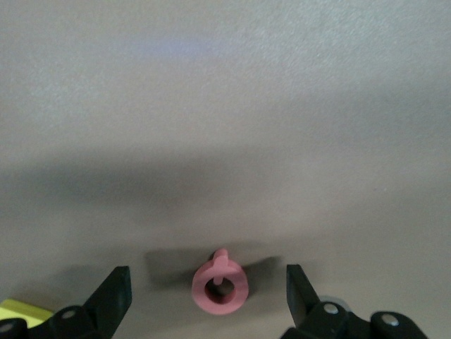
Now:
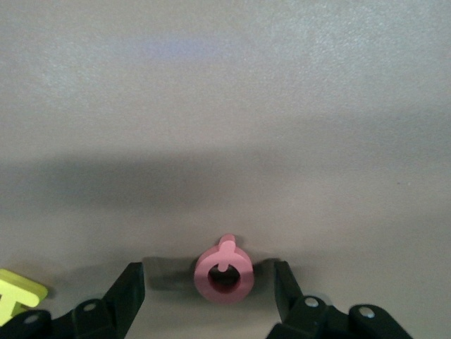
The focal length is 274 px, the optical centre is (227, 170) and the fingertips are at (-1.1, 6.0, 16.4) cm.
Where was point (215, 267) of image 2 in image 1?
[211, 281]
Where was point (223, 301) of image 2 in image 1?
[220, 311]
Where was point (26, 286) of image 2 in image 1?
[30, 312]
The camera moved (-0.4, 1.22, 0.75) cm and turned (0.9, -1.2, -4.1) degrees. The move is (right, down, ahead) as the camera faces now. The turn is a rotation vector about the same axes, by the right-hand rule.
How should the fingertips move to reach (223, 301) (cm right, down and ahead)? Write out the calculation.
In image 1: (220, 311)
Lens distortion: small
With the camera's turn undone = (220, 311) rotated by (-0.9, 1.2, 4.1) degrees = (215, 316)
Disparity in y = 316 - 301 = 15 px
Pixels from centre = 316 - 170 = 146 px
Depth = (focal length × move down - pixels from centre × move ahead) / disparity = (274 × 1.22 - 146 × 0.75) / 15 = (334.28 - 109.5) / 15 = 224.78 / 15 = 15.0 cm
Right of the camera = (x - centre x) × depth / focal length = (223 - 227) × 15.0 / 274 = -0.2 cm
Down from the camera = (y - centre y) × depth / focal length = (301 - 170) × 15.0 / 274 = 7.2 cm
From the fingertips = (right, down, depth) - fingertips = (-0.2, 7.2, 15.0) - (-1.1, 6.0, 16.4) = (0.9, 1.2, -1.4) cm
If I closed now, would that point be between the fingertips? maybe
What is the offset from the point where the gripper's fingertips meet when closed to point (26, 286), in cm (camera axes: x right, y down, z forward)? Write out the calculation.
In image 1: (30, 312)
Lens distortion: small
With the camera's turn undone = (30, 312) rotated by (-0.9, 1.2, 4.1) degrees = (27, 301)
Disparity in y = 301 - 286 = 15 px
Pixels from centre = 301 - 170 = 131 px
Depth = (focal length × move down - pixels from centre × move ahead) / disparity = (274 × 1.22 - 131 × 0.75) / 15 = (334.28 - 98.25) / 15 = 236.03 / 15 = 15.7 cm
Right of the camera ≈ -11.7 cm
Down from the camera ≈ 6.7 cm
From the fingertips = (right, down, depth) - fingertips = (-11.7, 6.7, 15.7) - (-1.1, 6.0, 16.4) = (-10.6, 0.7, -0.7) cm
If I closed now, would that point be between the fingertips? no
